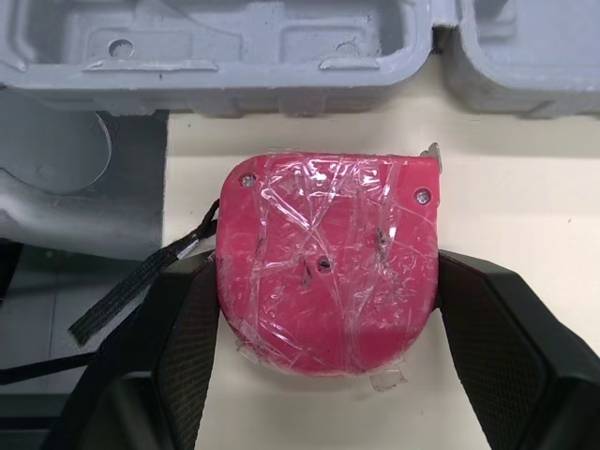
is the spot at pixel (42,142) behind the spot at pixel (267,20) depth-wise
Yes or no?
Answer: Yes
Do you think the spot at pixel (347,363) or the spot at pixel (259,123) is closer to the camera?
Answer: The spot at pixel (347,363)
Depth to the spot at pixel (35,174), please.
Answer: 6.7 inches
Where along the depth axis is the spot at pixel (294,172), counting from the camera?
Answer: 3.6 inches
